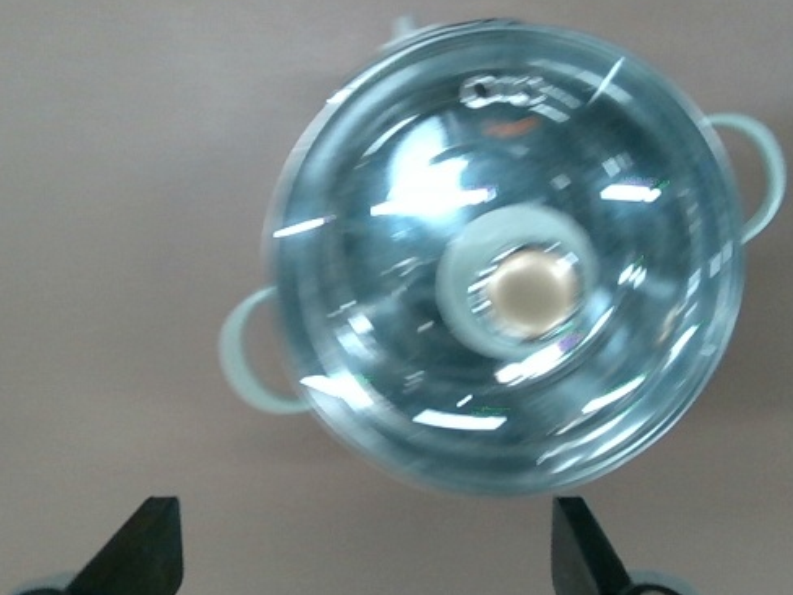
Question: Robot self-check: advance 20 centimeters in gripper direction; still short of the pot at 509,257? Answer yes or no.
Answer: No

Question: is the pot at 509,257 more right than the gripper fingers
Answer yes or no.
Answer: Yes

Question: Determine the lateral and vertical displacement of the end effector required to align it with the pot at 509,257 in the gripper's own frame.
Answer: Right by 5.3 centimeters, then up by 5.9 centimeters

